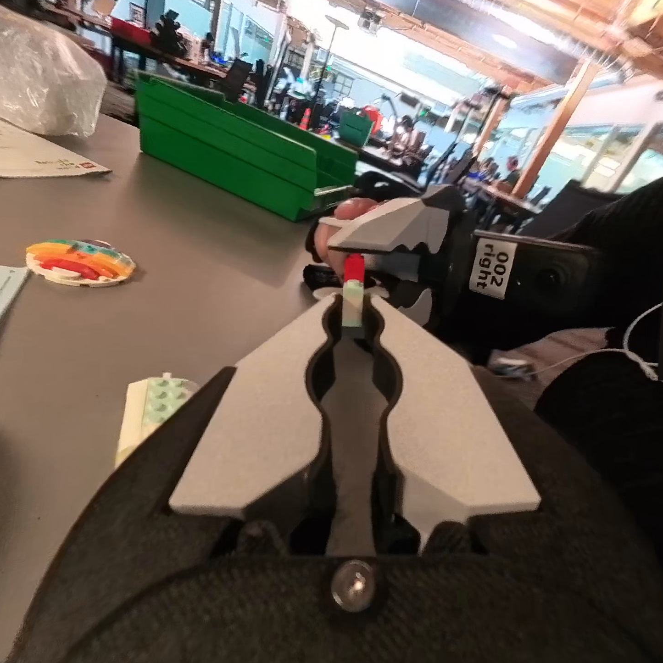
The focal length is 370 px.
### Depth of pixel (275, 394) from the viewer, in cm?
8.8cm from the camera.

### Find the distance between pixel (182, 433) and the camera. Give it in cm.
It's about 7.9cm away.

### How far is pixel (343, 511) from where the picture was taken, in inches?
It's about 7.2in away.

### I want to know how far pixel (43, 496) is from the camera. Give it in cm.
Close to 15.1cm.

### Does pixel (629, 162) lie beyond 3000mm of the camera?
Yes

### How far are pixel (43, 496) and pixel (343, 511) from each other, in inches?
Roughly 4.9in in a straight line.

